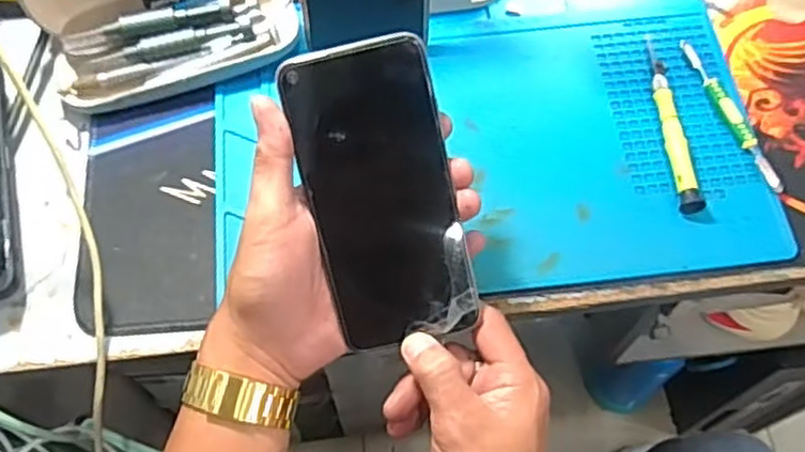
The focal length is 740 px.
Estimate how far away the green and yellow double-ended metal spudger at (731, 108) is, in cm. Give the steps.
Opposite edges: (684, 41), (782, 194)
Actual size across the view ~ 11.7 cm
Size in the image = sqrt((782 - 684)**2 + (194 - 41)**2) = 182 px
Distance = focal length * actual size / size in the image = 740 * 11.7 / 182 = 47.6 cm
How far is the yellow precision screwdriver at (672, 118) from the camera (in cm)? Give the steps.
Opposite edges: (649, 42), (695, 215)
Actual size across the view ~ 11.4 cm
Size in the image = sqrt((695 - 649)**2 + (215 - 42)**2) = 179 px
Distance = focal length * actual size / size in the image = 740 * 11.4 / 179 = 47.1 cm
